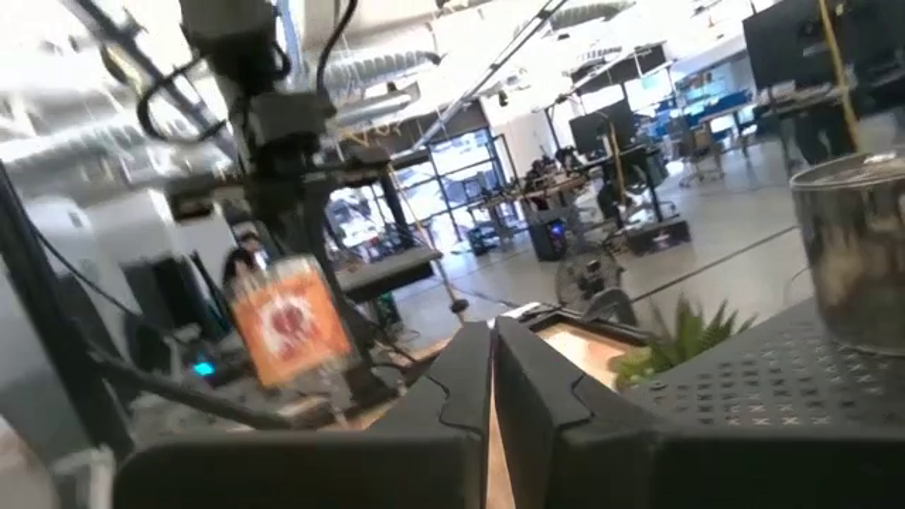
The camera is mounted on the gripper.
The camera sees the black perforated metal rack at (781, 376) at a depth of 0.237 metres.
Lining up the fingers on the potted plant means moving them 0.183 metres right and 0.155 metres down.
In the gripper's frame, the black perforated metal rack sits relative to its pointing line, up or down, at 0.086 metres down.
